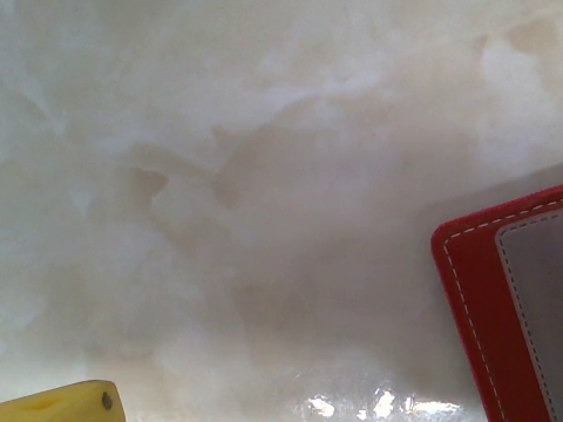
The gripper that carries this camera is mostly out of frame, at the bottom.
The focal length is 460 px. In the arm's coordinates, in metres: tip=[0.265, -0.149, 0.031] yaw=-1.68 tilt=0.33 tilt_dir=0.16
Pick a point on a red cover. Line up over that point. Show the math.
Red cover: pixel (465, 250)
Going straight down, the gripper lands at: (356, 365)
Gap right in the picture ≈ 0.025 m
Gap up in the picture ≈ 0.030 m
Picture right, in the arm's axes = (cos(yaw), sin(yaw)) = (cos(-1.68), sin(-1.68)) = (-0.109, -0.994)
Picture up, in the arm's axes = (-sin(yaw), cos(yaw)) = (0.994, -0.109)
Move = gap right × picture right + gap up × picture up = 0.025 × (-0.109, -0.994) + 0.030 × (0.994, -0.109) = (0.027, -0.028) m
Target = tip + move = (0.265, -0.149) + (0.027, -0.028) = (0.292, -0.177) m
Length of the move = √(0.027² + (-0.028)²) = 0.039 m
Lined up to begin with (within 0.02 m)? 0.039 ≥ 0.02, so no
